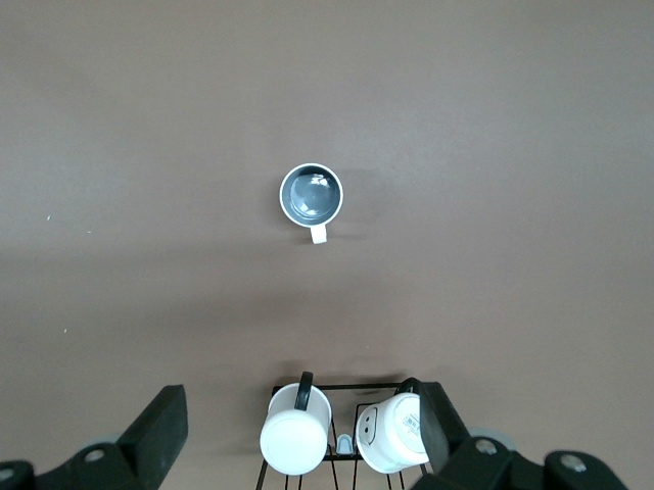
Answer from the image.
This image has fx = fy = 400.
So which is further, the surface at (161,457) or the surface at (82,339)?
A) the surface at (82,339)
B) the surface at (161,457)

A)

Estimate depth: the surface at (61,415).
A) 122.6 cm
B) 67.8 cm
C) 221.8 cm
D) 37.5 cm

B)

Range to the surface at (491,211)?
A) 103.9 cm
B) 36.2 cm
C) 21.4 cm
D) 61.4 cm

D)

Please tell me the depth of the surface at (215,98) as seen from the camera.
A) 27.8 cm
B) 12.9 cm
C) 59.7 cm
D) 128.1 cm

C)

Estimate the real-world distance between the surface at (145,156) and the surface at (161,457).
A) 28.6 cm
B) 57.5 cm

B)

